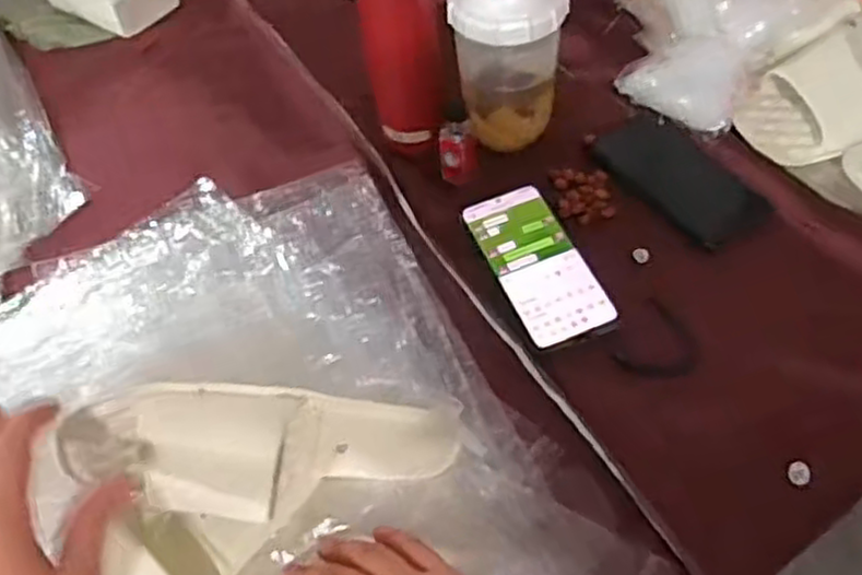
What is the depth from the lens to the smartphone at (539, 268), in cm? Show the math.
Opposite edges: (497, 195), (580, 336)
Actual size parallel to the image plane ≈ 13.7 cm
Size in the image = sqrt((580 - 497)^2 + (336 - 195)^2) = 164 px
Focal length ≈ 770 px
Distance = focal length * actual size / size in the image = 770 * 13.7 / 164 = 64.3 cm
